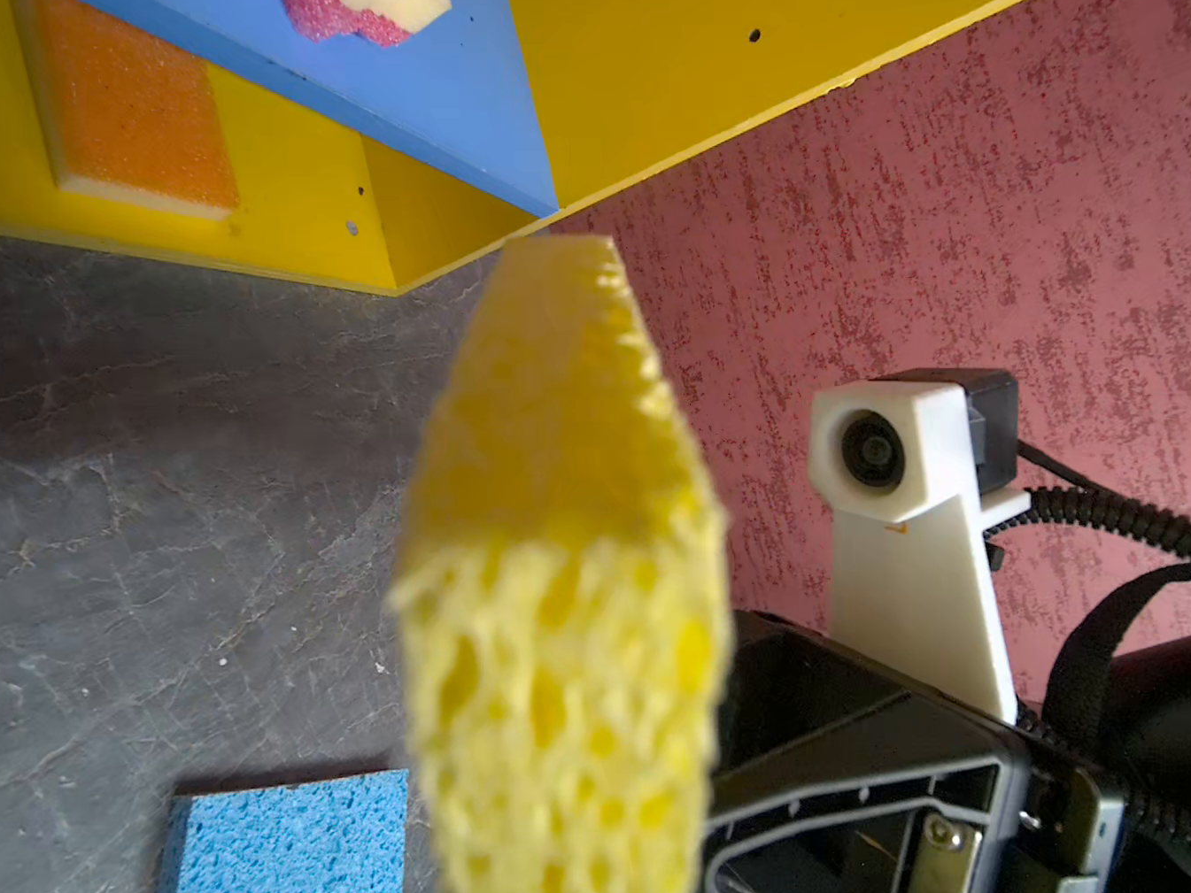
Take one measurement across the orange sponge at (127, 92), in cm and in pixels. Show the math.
True span ≈ 7.5 cm
Edge pixels: (40, 113), (206, 73)
Span in pixels = √((206 - 40)² + (113 - 73)²) = 171 px
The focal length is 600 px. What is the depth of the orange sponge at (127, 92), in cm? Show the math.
Depth = focal length · true span / span in pixels = 600 · 7.5 / 171 = 26.3 cm
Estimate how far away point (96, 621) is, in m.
0.234
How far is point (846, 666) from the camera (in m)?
0.160
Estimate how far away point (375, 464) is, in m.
0.381
